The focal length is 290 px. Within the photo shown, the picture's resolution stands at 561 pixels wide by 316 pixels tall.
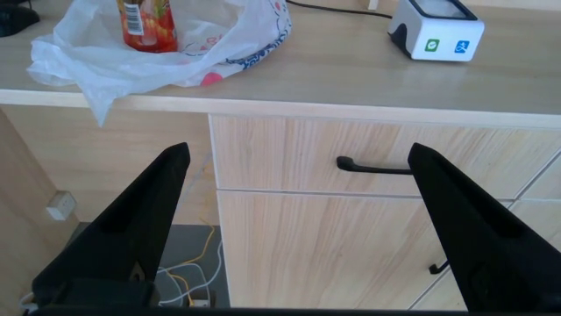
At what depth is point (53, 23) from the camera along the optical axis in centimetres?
47.6

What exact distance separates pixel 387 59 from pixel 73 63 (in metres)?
0.40

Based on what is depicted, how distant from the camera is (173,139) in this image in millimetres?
970

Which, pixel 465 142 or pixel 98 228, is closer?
pixel 98 228

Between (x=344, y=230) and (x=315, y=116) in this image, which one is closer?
(x=315, y=116)

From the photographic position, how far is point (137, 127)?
0.94 m

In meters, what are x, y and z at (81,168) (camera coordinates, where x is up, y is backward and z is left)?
(-0.018, -1.057, 0.738)

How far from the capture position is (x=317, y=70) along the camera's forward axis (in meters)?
0.40

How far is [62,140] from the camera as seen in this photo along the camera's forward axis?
0.97m

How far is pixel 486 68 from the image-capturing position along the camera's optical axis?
44.0 cm

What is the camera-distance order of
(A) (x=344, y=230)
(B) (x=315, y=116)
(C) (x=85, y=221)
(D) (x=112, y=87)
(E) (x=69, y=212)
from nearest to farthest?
1. (D) (x=112, y=87)
2. (B) (x=315, y=116)
3. (A) (x=344, y=230)
4. (E) (x=69, y=212)
5. (C) (x=85, y=221)

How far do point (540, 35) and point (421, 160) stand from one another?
0.70 meters

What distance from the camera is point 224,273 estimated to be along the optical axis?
1.15m

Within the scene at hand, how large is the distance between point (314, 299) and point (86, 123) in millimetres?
875

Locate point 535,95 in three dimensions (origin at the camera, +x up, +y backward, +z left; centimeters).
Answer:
(9.1, -38.6, -34.0)

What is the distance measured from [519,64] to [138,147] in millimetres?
1034

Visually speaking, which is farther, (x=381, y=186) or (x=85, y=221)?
(x=85, y=221)

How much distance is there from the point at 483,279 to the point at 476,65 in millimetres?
479

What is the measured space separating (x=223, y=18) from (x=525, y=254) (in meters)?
0.50

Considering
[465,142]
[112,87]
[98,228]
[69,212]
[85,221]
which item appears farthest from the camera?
[85,221]

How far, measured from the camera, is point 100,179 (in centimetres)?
110.1

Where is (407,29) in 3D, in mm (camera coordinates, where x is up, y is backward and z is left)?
(209, -449, -196)

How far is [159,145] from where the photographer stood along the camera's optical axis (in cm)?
98.9
